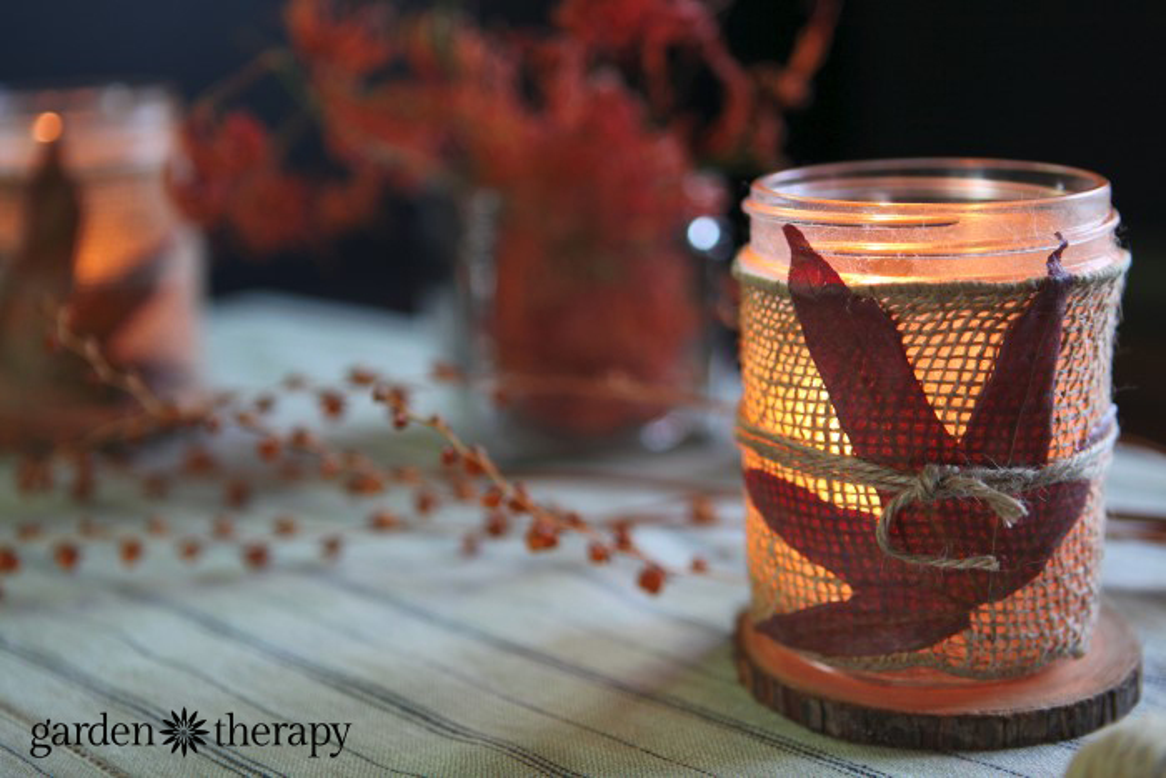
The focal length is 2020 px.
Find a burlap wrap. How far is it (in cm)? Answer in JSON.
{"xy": [951, 392], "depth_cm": 45.0}
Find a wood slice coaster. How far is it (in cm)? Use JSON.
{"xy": [953, 702], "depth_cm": 46.5}
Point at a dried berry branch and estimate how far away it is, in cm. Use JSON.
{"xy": [350, 465], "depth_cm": 58.0}
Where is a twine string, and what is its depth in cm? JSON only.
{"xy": [936, 483], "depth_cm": 44.4}
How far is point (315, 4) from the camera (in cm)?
65.5
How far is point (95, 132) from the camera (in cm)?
68.0
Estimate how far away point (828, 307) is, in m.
0.45
